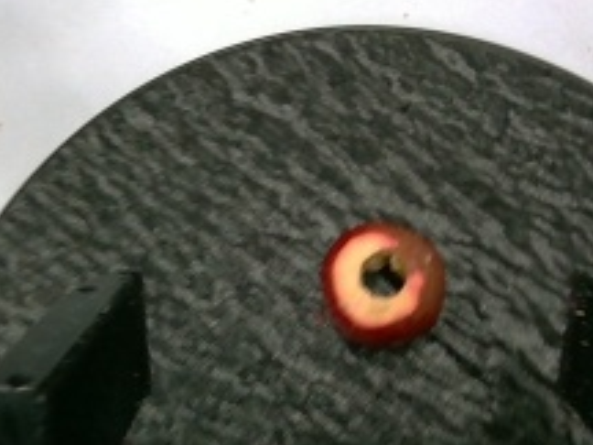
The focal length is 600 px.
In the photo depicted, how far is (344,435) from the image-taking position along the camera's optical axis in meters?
0.142

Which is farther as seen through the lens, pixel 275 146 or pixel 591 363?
pixel 275 146

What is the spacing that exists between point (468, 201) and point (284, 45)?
63 mm

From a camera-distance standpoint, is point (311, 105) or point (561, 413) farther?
point (311, 105)

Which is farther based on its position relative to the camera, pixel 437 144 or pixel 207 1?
pixel 207 1

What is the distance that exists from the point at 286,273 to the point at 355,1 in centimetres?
9.1

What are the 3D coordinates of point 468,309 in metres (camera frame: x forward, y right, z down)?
(0.145, 0.042, 0.021)

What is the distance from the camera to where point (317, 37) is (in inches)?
6.30

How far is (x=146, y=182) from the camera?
0.533 ft

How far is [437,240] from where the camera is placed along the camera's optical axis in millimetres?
150

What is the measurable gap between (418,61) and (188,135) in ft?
0.208

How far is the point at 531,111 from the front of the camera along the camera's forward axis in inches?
5.79

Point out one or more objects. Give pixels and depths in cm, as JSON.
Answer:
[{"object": "strawberry slice", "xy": [350, 303], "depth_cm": 13.4}, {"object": "black textured plate", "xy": [270, 166], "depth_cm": 16.0}]

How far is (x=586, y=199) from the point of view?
141 mm

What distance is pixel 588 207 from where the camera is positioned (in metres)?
0.141

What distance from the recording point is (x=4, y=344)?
15.4cm

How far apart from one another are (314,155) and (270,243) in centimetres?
2.6

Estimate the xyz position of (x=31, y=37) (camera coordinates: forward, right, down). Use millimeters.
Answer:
(208, -90, -63)
